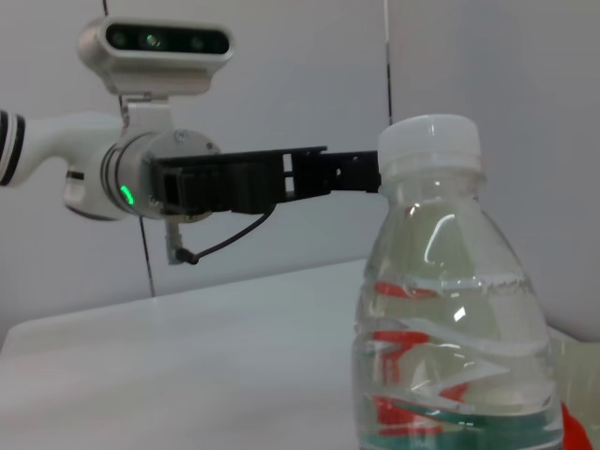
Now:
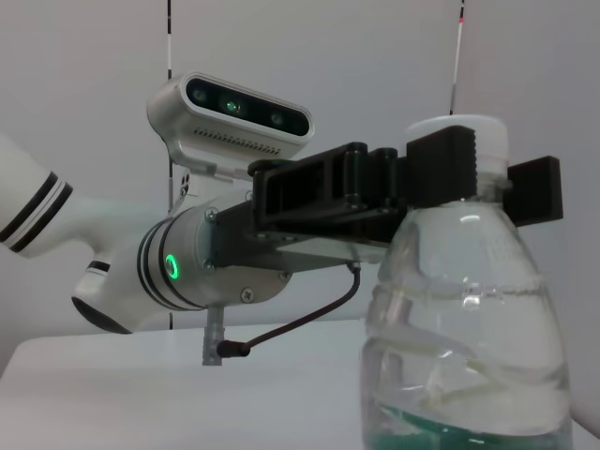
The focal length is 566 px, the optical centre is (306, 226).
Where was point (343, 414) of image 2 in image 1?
[321, 346]
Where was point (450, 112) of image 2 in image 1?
[386, 63]
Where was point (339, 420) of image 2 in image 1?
[318, 351]
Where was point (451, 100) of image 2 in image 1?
[385, 51]
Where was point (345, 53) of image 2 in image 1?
[279, 17]
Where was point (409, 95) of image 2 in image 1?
[345, 50]
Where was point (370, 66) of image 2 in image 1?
[305, 26]
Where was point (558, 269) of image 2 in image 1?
[497, 190]
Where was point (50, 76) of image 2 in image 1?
out of view
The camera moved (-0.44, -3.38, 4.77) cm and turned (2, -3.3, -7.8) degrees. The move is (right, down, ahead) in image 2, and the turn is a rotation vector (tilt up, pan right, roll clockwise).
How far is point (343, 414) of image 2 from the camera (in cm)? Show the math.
In image 1: (321, 346)
Lens distortion: small
Corrected for the turn = (321, 346) rotated by (-2, 3.3, 7.8) degrees = (336, 370)
Parallax in y = 370 − 414 = -44 px
Pixels from centre = 370 − 226 = 144 px
Depth = (focal length × move down − pixels from centre × move ahead) / parallax = (566 × (-3.38) − 144 × 4.77) / (-44) = (-1913.08 − 686.88) / (-44) = -2599.96 / (-44) = 59.1 cm
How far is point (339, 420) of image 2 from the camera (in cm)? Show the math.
In image 1: (318, 351)
Lens distortion: small
Corrected for the turn = (318, 351) rotated by (-2, 3.3, 7.8) degrees = (332, 375)
Parallax in y = 375 − 420 = -45 px
Pixels from centre = 375 − 226 = 149 px
Depth = (focal length × move down − pixels from centre × move ahead) / parallax = (566 × (-3.38) − 149 × 4.77) / (-45) = (-1913.08 − 710.73) / (-45) = -2623.81 / (-45) = 58.3 cm
